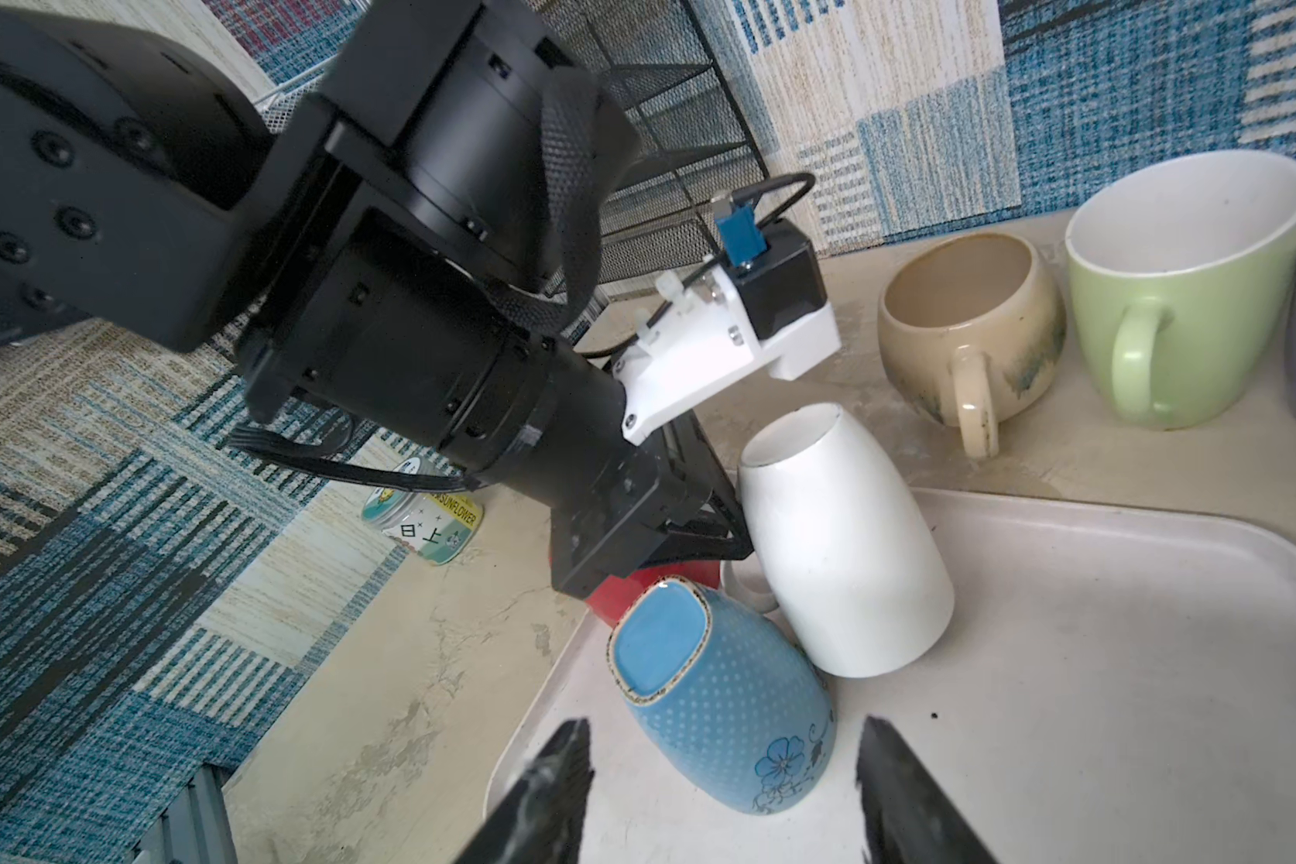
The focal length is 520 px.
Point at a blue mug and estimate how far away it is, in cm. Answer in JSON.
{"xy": [714, 692], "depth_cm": 21.4}
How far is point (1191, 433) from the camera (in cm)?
27.1
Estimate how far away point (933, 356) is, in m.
0.287
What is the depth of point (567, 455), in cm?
20.3
